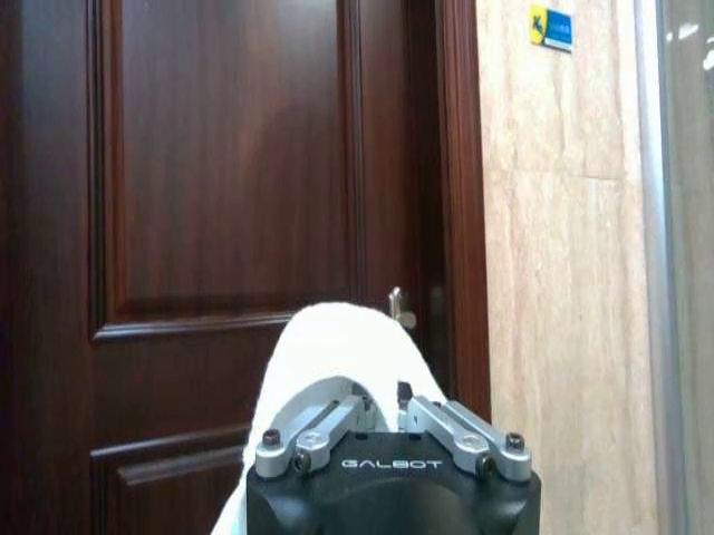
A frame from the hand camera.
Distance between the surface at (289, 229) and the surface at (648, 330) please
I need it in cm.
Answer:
82.2 cm
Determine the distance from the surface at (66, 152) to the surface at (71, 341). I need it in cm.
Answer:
20.4 cm
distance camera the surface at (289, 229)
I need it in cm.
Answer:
63.2 cm
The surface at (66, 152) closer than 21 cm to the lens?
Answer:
No
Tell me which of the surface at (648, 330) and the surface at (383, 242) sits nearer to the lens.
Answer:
The surface at (383, 242)
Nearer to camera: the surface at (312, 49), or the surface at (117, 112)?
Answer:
The surface at (117, 112)
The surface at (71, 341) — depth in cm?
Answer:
50.8 cm
